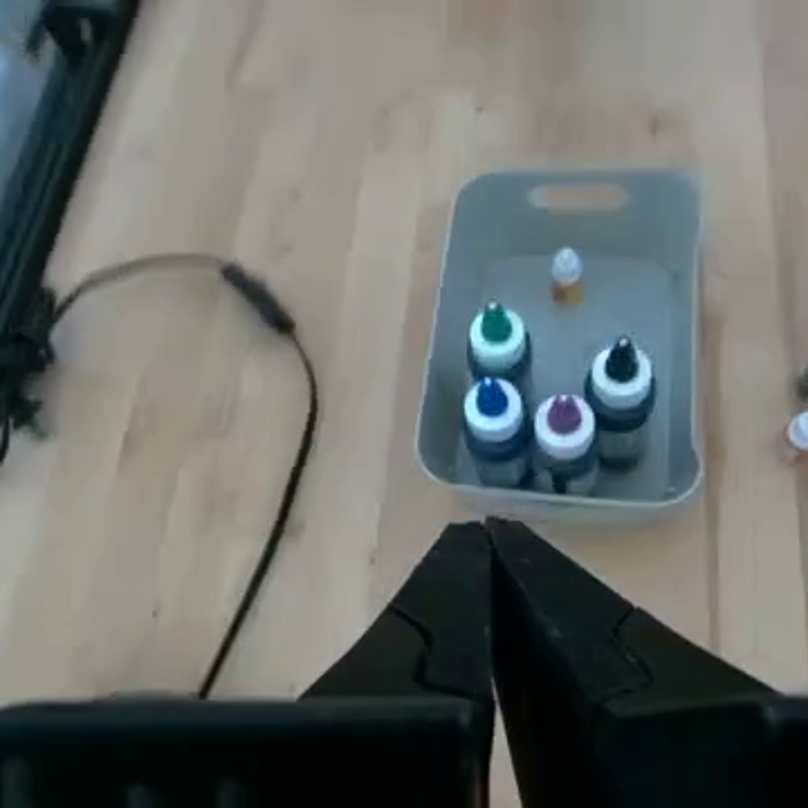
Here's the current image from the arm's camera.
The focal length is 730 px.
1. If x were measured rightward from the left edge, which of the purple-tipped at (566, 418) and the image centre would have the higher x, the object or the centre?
the object
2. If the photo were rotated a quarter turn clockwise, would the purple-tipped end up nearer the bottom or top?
bottom
